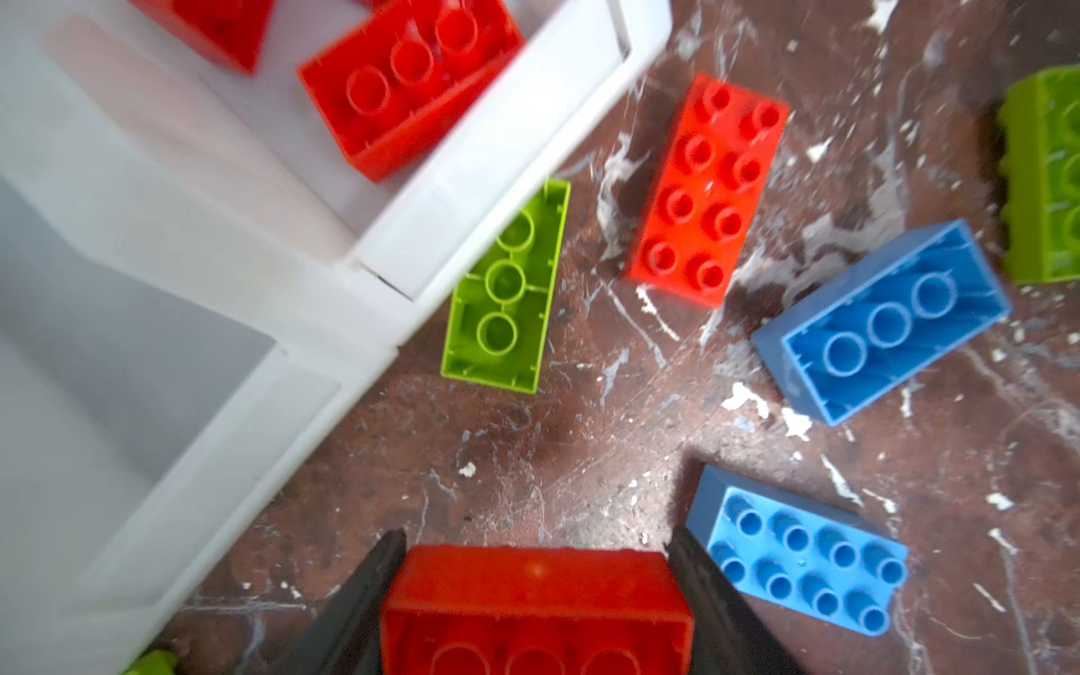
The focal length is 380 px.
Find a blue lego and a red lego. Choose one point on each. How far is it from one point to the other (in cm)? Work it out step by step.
Blue lego: pixel (800, 554), depth ≈ 12.3 cm
Red lego: pixel (729, 125), depth ≈ 12.1 cm
Offset in the image plane ≈ 13.2 cm
Depth offset = 12.3 - 12.1 = 0.2 cm
Straight-line distance = √(offset in the image plane² + depth offset²) = √(13.2² + 0.2²) = 13.2 cm
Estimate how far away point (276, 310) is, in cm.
8.9
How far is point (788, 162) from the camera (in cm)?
13.9
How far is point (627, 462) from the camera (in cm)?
14.6
